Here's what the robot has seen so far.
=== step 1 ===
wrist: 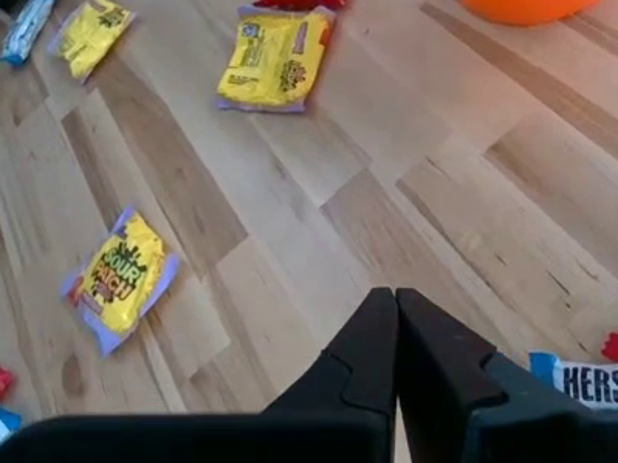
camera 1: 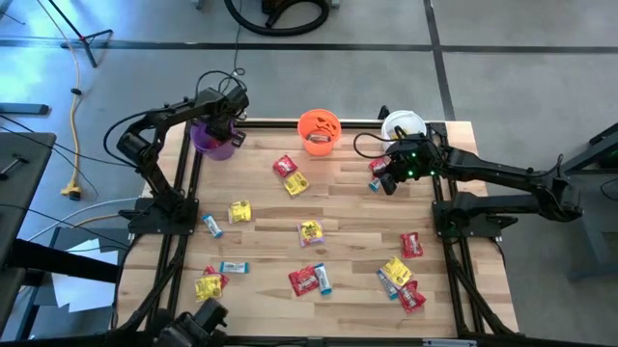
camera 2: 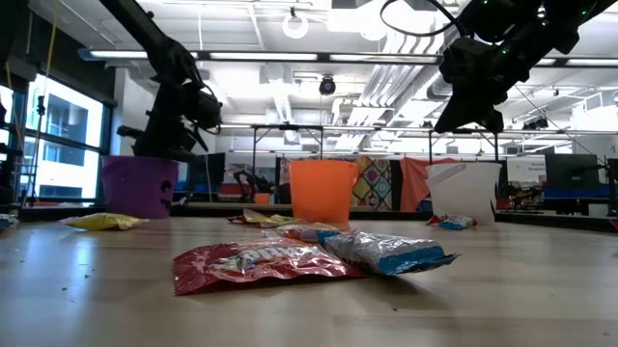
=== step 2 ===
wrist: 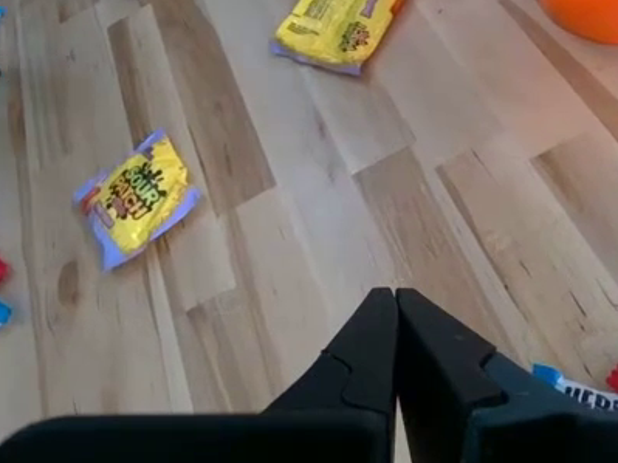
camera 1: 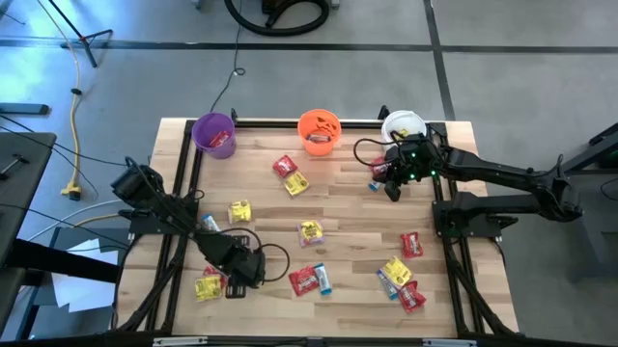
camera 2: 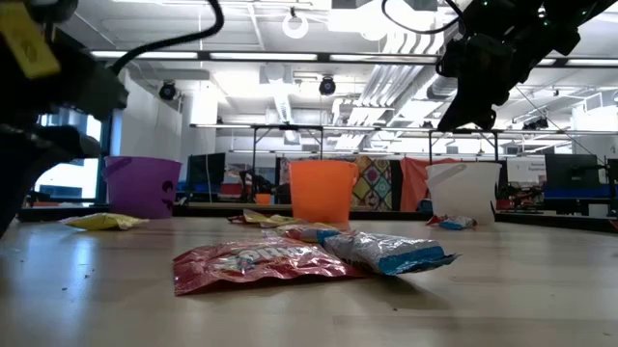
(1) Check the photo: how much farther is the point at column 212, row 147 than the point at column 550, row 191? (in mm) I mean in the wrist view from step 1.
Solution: 116
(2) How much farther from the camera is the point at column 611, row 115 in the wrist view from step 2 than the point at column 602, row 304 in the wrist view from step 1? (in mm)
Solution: 38
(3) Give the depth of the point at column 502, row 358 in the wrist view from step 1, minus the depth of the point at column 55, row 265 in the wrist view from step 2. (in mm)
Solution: -282
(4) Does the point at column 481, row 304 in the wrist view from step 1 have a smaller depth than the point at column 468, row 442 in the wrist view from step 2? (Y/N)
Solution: N
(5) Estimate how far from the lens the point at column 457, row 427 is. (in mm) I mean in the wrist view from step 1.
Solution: 62
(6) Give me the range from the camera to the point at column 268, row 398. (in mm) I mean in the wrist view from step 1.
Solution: 277
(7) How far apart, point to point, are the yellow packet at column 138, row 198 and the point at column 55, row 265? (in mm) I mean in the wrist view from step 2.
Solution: 77
